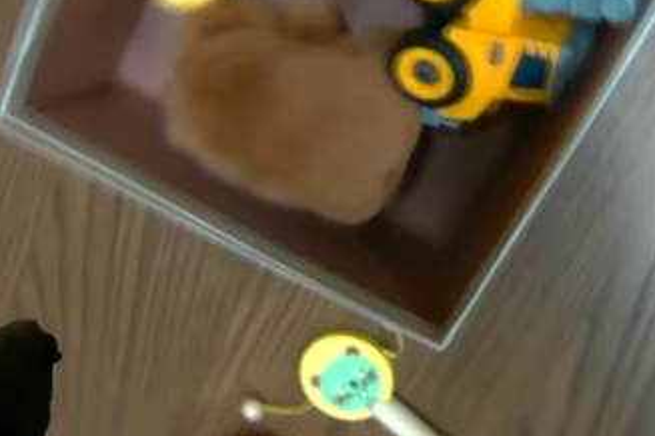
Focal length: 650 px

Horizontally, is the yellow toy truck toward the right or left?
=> right
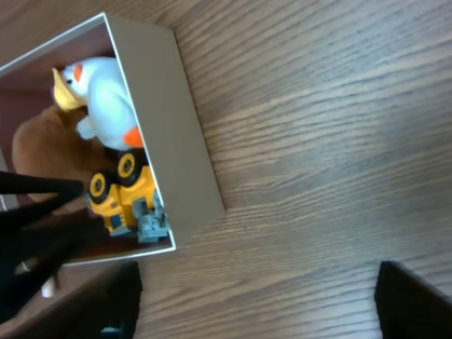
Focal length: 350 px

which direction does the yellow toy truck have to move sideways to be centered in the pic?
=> right
